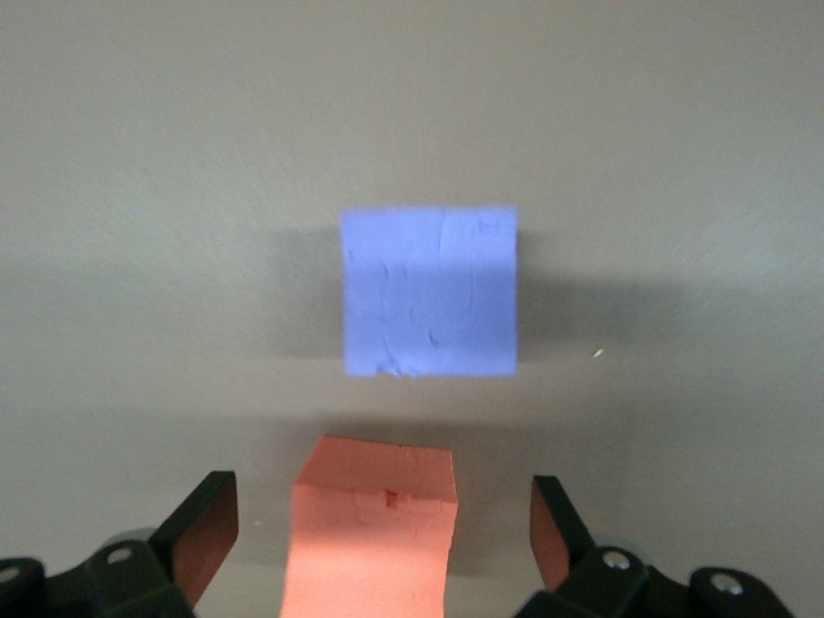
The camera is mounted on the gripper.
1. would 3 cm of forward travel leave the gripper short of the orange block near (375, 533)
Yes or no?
No
